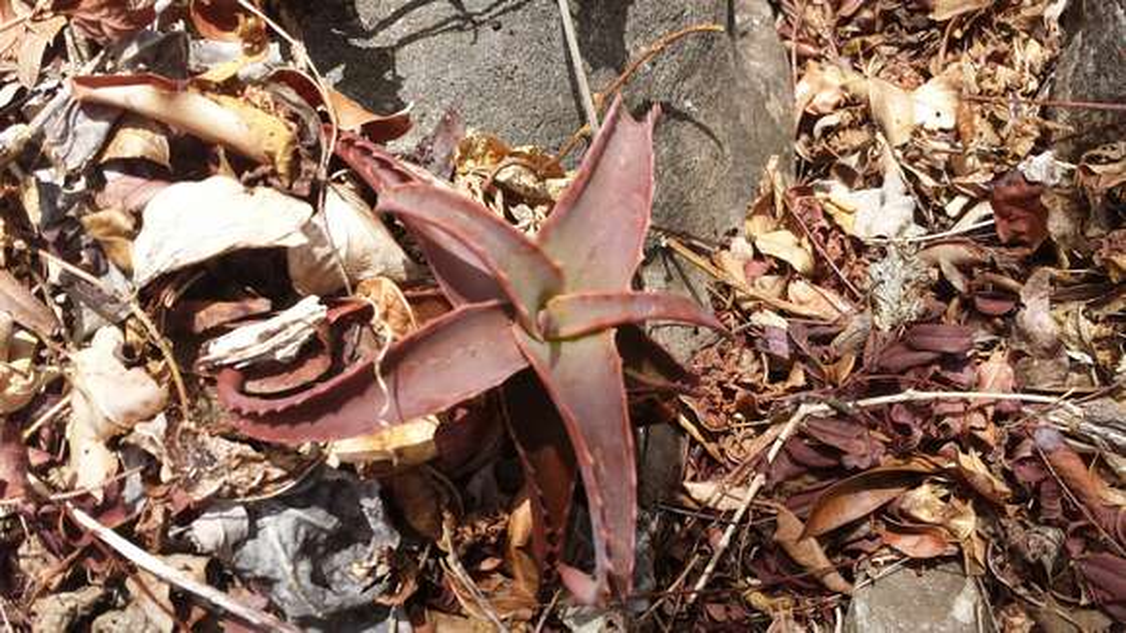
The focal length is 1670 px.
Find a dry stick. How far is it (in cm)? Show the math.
Position in the image: (827, 408)
Edges: (688, 599), (1049, 397)
Size in the image = √((1049 − 688)² + (599 − 397)²) = 414 px
Real size ≈ 17.2 cm
Depth = focal length × real size ÷ size in the image = 1670 × 17.2 ÷ 414 = 69.4 cm
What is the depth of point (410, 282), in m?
0.624
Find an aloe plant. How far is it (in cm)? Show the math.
Position in the image: (521, 323)
Edges: (563, 579), (614, 105)
Size in the image = √((614 − 563)² + (579 − 105)²) = 477 px
Real size ≈ 16.2 cm
Depth = focal length × real size ÷ size in the image = 1670 × 16.2 ÷ 477 = 56.7 cm
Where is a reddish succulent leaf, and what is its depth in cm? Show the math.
Position in the image: (406, 381)
Edges: (239, 428), (515, 342)
Size in the image = √((515 − 239)² + (428 − 342)²) = 289 px
Real size ≈ 9.8 cm
Depth = focal length × real size ÷ size in the image = 1670 × 9.8 ÷ 289 = 56.6 cm
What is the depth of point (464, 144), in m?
0.654
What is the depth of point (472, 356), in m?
0.571
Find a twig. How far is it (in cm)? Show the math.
Position in the image: (750, 498)
Edges: (688, 602), (804, 404)
Size in the image = √((804 − 688)² + (602 − 404)²) = 229 px
Real size ≈ 9.5 cm
Depth = focal length × real size ÷ size in the image = 1670 × 9.5 ÷ 229 = 69.3 cm
